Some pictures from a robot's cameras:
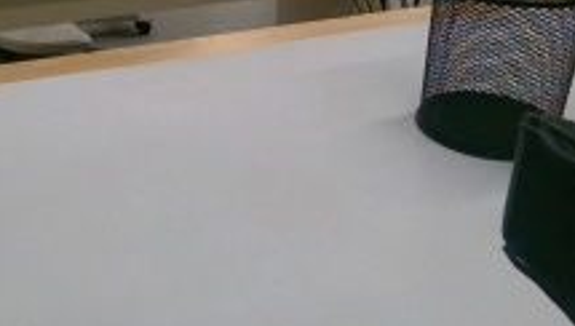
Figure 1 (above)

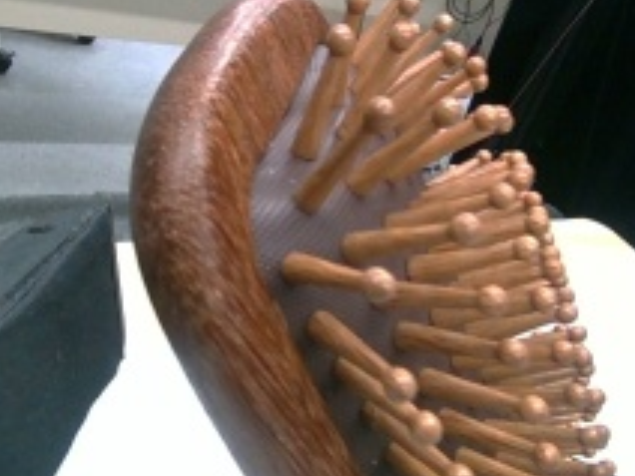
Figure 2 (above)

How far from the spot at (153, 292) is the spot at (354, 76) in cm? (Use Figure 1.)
approximately 27.4 cm
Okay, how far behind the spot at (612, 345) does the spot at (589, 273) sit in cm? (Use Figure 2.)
approximately 6.7 cm
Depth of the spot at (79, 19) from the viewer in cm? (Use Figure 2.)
approximately 122.0 cm
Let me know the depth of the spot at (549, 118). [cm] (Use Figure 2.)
approximately 135.4 cm
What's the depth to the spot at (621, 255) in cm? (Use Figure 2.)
approximately 51.7 cm
